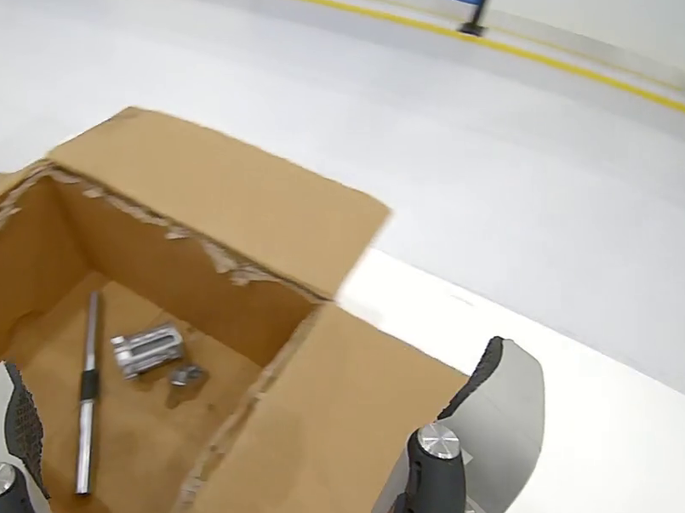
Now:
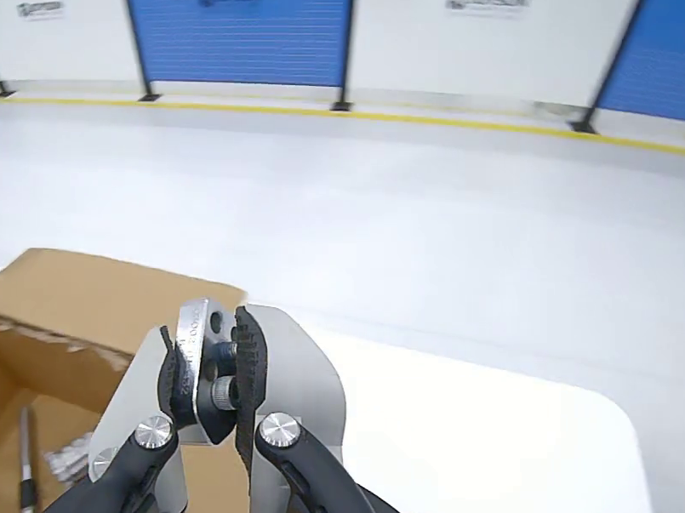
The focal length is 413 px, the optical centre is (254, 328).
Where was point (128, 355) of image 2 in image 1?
[241, 256]
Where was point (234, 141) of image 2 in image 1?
[338, 47]
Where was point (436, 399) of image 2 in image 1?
[558, 391]
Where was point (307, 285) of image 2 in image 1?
[387, 225]
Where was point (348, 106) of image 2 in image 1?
[480, 31]
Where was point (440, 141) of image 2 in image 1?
[572, 95]
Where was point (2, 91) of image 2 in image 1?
out of view
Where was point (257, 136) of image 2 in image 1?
[365, 46]
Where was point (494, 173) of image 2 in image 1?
[626, 146]
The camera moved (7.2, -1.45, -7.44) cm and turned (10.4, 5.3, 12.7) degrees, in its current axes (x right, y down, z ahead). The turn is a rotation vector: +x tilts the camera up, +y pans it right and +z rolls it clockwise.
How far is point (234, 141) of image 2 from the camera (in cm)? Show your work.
Match in image 1: (338, 47)
Lens distortion: too large to triangulate
Depth by eye: about 246.9 cm
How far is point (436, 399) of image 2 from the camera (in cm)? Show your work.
Match in image 1: (558, 391)
Lens distortion: too large to triangulate
Depth by eye: about 51.2 cm
